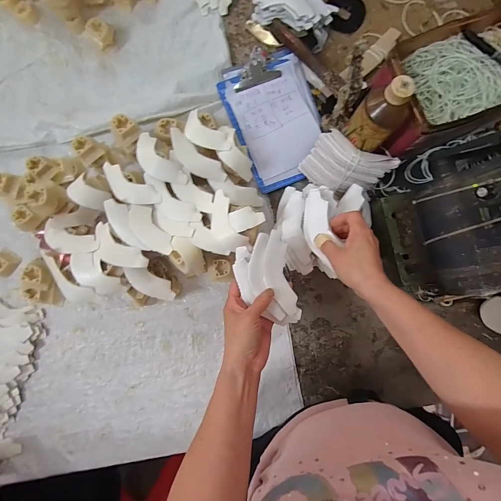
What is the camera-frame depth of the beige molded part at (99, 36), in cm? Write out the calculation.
Opposite edges: (86, 21), (114, 45)
Physical size parallel to the image plane ≈ 6.8 cm
Size in the image = sqrt((114 - 86)^2 + (45 - 21)^2) = 37 px
Focal length ≈ 290 px
Depth = focal length * physical size / size in the image = 290 * 6.8 / 37 = 53.3 cm
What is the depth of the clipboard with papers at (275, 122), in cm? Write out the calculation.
Opposite edges: (247, 66), (290, 184)
Physical size parallel to the image plane ≈ 23.3 cm
Size in the image = sqrt((290 - 247)^2 + (184 - 66)^2) = 126 px
Depth = focal length * physical size / size in the image = 290 * 23.3 / 126 = 53.6 cm
